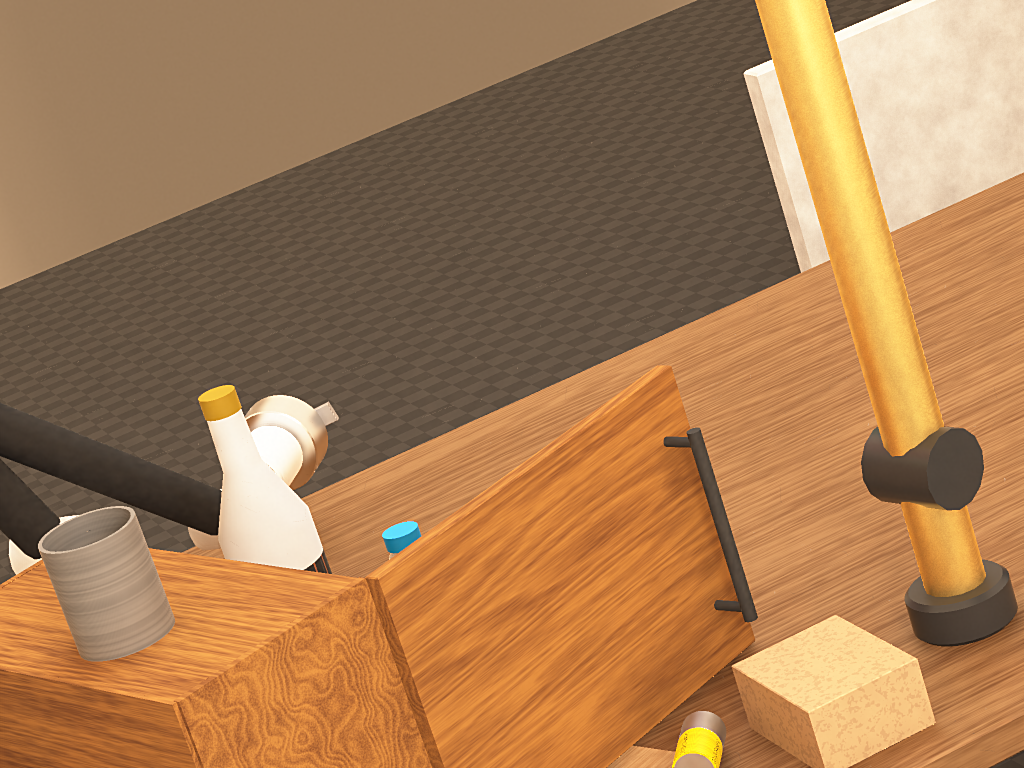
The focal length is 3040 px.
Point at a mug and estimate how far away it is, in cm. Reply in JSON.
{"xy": [106, 583], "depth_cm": 207.4}
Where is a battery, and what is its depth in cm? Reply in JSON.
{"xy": [700, 741], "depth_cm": 218.4}
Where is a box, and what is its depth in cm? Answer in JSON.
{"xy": [833, 694], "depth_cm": 214.1}
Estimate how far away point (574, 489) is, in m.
2.23
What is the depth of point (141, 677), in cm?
204.8
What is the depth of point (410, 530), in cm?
243.5
